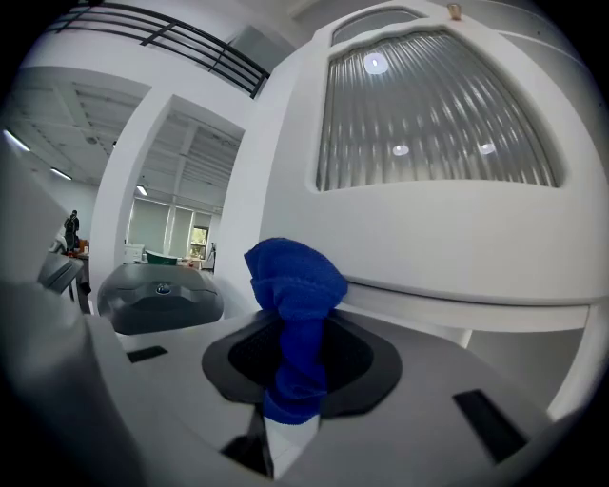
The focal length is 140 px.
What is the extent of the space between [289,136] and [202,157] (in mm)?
2656

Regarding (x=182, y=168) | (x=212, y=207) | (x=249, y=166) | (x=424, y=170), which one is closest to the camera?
(x=424, y=170)

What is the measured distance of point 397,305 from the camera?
7.2 cm

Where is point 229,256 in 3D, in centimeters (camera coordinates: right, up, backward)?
(-49.3, -10.4, -88.0)

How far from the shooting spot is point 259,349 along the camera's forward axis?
66 millimetres

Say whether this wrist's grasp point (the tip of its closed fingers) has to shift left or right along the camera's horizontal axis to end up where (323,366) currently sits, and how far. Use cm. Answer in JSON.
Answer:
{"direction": "right", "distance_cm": 2.0}

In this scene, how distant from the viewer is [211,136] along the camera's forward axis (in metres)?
1.430

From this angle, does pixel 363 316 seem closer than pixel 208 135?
Yes

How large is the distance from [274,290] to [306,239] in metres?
0.040

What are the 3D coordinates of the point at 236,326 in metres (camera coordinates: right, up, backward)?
(-0.038, -0.048, -0.068)

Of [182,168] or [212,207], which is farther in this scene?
[212,207]

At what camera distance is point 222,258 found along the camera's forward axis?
38.26 inches

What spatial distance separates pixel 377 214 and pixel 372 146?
46 millimetres

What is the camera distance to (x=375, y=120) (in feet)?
0.249

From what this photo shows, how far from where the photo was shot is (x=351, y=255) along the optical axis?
0.076 m

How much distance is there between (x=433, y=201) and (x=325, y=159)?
7.4cm

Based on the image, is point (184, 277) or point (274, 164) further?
point (184, 277)

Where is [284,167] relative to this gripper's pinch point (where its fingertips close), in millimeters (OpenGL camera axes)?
(-10, 115, -9)

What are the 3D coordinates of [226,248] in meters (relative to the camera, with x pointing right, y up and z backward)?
(-0.545, -0.058, -0.934)

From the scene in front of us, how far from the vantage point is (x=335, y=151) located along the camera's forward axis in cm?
9.2

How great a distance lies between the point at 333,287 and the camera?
0.091m

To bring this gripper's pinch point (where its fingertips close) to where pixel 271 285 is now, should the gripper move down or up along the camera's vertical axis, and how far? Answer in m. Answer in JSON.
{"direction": "up", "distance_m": 0.022}

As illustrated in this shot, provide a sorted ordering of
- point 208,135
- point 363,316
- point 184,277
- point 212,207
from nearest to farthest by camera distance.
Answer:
point 363,316
point 184,277
point 208,135
point 212,207

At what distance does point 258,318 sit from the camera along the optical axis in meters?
0.082

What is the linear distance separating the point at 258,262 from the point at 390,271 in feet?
0.279

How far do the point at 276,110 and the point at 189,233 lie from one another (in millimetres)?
5701

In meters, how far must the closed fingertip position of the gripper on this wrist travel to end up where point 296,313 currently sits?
0.027
